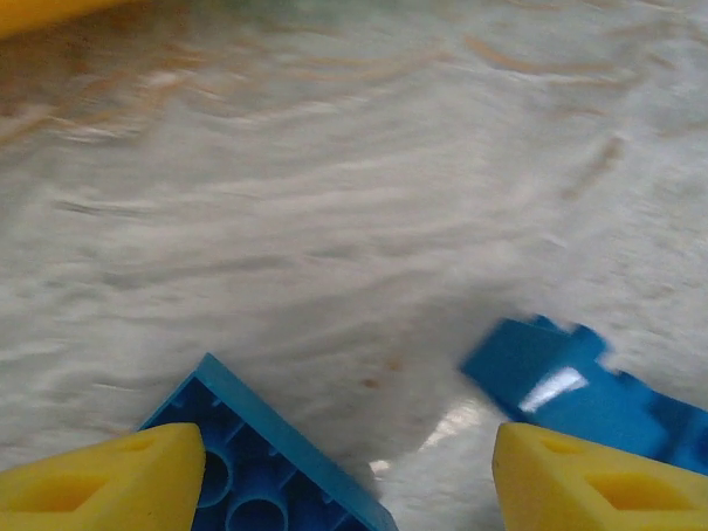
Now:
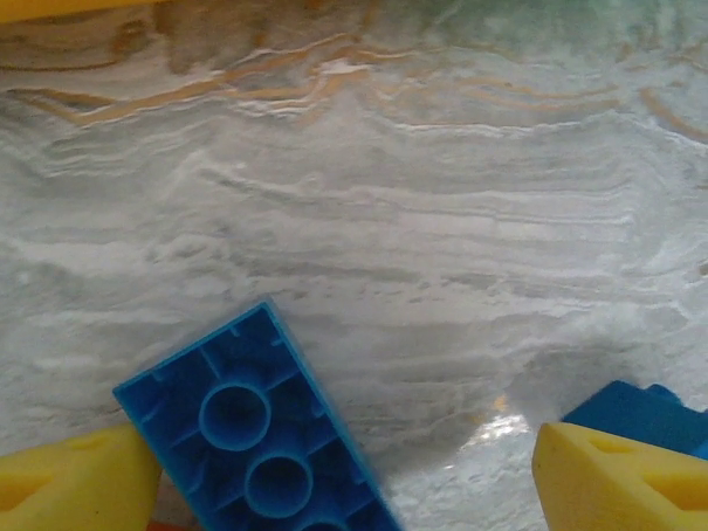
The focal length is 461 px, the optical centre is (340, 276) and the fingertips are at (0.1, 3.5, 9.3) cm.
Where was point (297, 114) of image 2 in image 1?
[132, 130]
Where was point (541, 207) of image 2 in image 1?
[391, 169]
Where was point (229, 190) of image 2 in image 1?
[83, 215]
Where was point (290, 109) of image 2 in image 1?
[124, 127]
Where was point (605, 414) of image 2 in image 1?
[497, 356]
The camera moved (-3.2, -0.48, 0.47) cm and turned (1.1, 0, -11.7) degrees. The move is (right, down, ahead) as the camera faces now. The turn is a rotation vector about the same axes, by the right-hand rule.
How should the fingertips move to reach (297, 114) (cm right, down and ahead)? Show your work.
Same point in image 1: (132, 130)
Lens distortion: small
With the camera's turn undone = (132, 130) rotated by (-1.1, 0, 11.7) degrees = (166, 101)
Disparity in x = 166 - 297 = -131 px
Pixels from centre = 166 - 340 = -174 px
Depth = (focal length * move right - pixels from centre * move ahead) / disparity = (461 * (-3.2) - (-174) * 0.47) / (-131) = (-1475.2 - (-81.78)) / (-131) = -1393.42 / (-131) = 10.6 cm
Right of the camera = (x - centre x) * depth / focal length = (297 - 340) * 10.6 / 461 = -1.0 cm
Down from the camera = (y - centre y) * depth / focal length = (114 - 276) * 10.6 / 461 = -3.7 cm
Offset = (right, down, depth) - fingertips = (-1.0, -3.7, 10.6) - (0.1, 3.5, 9.3) = (-1.1, -7.2, 1.3) cm
Would the fingertips close on that exact spot? no
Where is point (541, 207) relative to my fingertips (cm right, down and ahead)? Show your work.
Same point in image 1: (391, 169)
Lens distortion: small
With the camera's turn undone = (391, 169) rotated by (-1.1, 0, 11.7) degrees = (410, 191)
Disparity in x = 410 - 541 = -131 px
Pixels from centre = 410 - 340 = 70 px
Depth = (focal length * move right - pixels from centre * move ahead) / disparity = (461 * (-3.2) - 70 * 0.47) / (-131) = (-1475.2 - 32.9) / (-131) = -1508.1 / (-131) = 11.5 cm
Right of the camera = (x - centre x) * depth / focal length = (541 - 340) * 11.5 / 461 = 5.0 cm
Down from the camera = (y - centre y) * depth / focal length = (207 - 276) * 11.5 / 461 = -1.7 cm
Offset = (right, down, depth) - fingertips = (5.0, -1.7, 11.5) - (0.1, 3.5, 9.3) = (4.9, -5.2, 2.2) cm
Would the fingertips close on that exact spot? no
